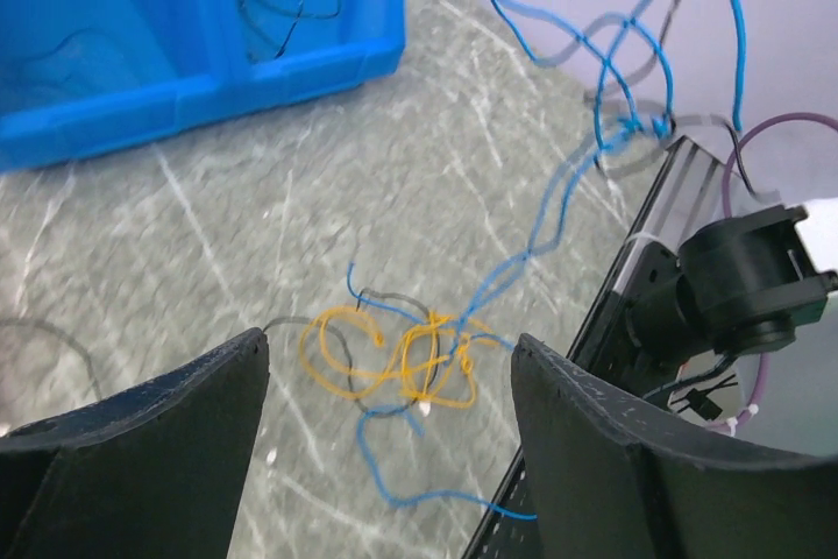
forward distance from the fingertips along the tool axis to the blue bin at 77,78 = 26.5 cm.
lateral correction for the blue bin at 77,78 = Left.
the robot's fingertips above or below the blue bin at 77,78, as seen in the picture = Below.
